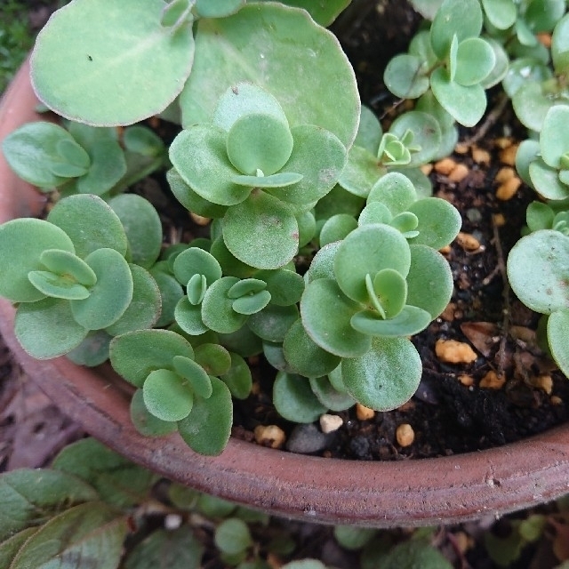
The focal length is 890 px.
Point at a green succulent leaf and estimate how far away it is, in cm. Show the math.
Pixel: (147, 353)
Endpoints: (110, 362), (188, 343)
Size in the image = sqrt((188 - 110)^2 + (362 - 343)^2) = 80 px
True size ≈ 2.3 cm
Distance = focal length * true size / size in the image = 890 * 2.3 / 80 = 25.6 cm
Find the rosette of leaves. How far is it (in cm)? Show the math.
Pixel: (368, 314)
Endpoints: (336, 390), (402, 234)
Size in the image = sqrt((402 - 336)^2 + (390 - 234)^2) = 169 px
True size ≈ 4.6 cm
Distance = focal length * true size / size in the image = 890 * 4.6 / 169 = 24.2 cm
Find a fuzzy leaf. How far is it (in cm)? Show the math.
Pixel: (383, 373)
Endpoints: (348, 392), (418, 355)
Size in the image = sqrt((418 - 348)^2 + (392 - 355)^2) = 79 px
True size ≈ 2.2 cm
Distance = focal length * true size / size in the image = 890 * 2.2 / 79 = 24.8 cm
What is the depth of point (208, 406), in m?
0.26
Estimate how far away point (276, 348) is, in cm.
28.0
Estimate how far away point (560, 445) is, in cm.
27.3
